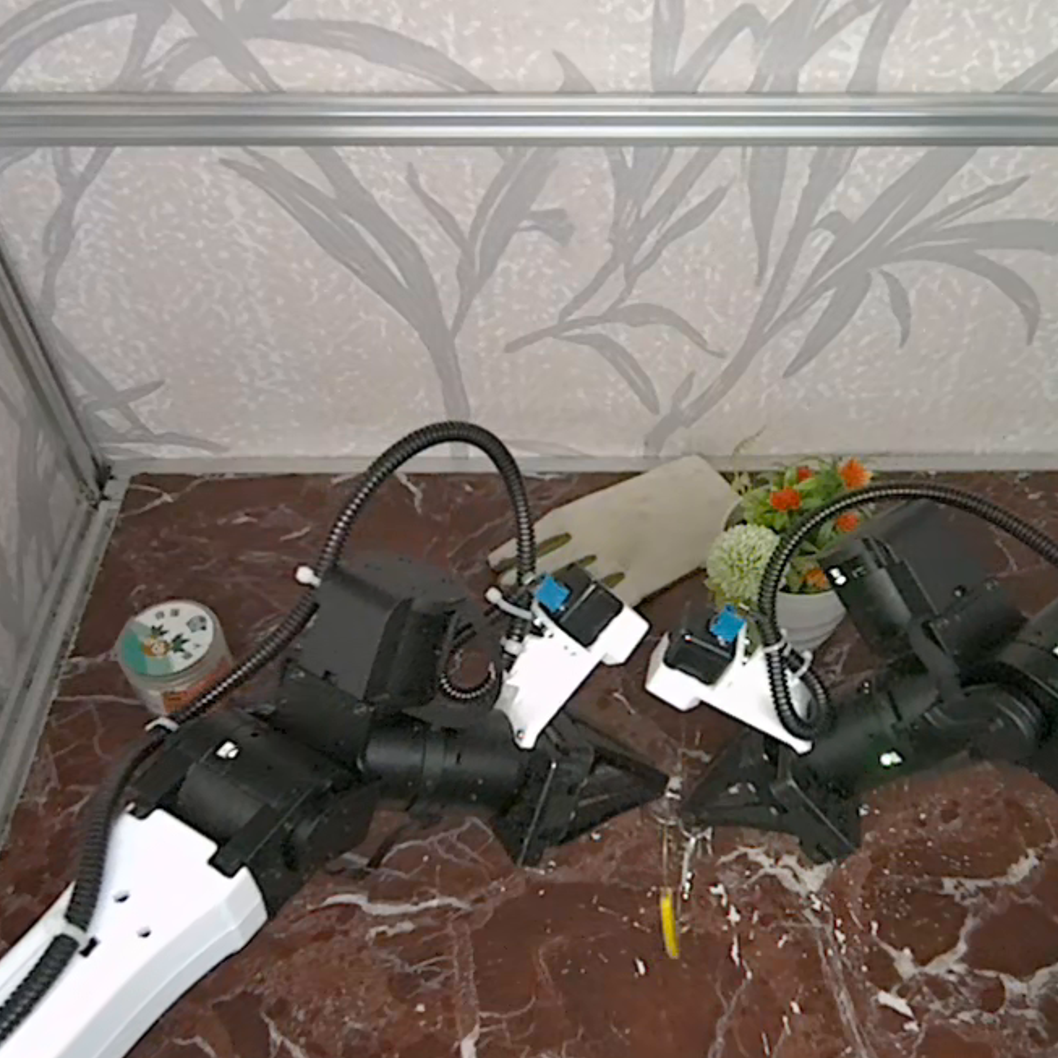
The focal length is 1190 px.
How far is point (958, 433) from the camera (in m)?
1.271
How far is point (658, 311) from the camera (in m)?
1.146
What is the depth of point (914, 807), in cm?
99.3
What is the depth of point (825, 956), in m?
0.909
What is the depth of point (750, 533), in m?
0.961
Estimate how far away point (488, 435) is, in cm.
59.5
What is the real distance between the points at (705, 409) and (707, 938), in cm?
55.2
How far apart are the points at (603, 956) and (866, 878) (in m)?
0.219
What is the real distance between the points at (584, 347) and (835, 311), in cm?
24.6
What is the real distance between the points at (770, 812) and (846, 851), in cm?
6.1
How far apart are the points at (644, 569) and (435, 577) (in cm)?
56.9
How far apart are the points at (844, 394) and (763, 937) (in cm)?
57.3
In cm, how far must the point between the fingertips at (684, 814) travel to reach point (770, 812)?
5.3
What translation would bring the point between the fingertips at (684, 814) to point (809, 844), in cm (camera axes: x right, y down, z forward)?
6.2, 0.2, -6.9
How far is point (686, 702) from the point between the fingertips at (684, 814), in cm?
10.1
